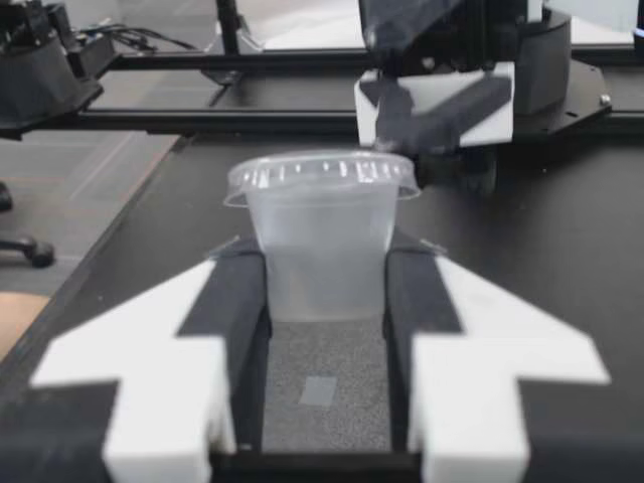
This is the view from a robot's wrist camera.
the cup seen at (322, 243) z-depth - 0.10 meters
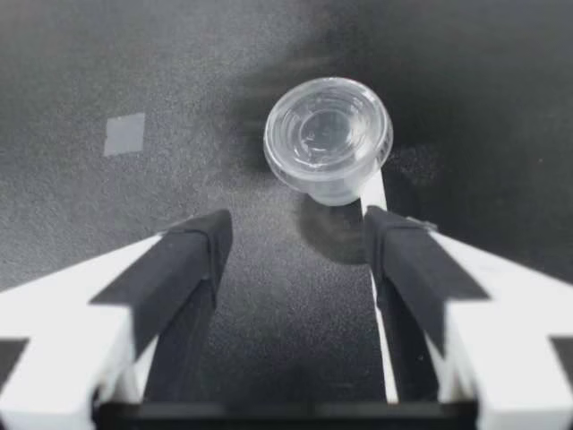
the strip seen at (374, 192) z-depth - 0.22 meters
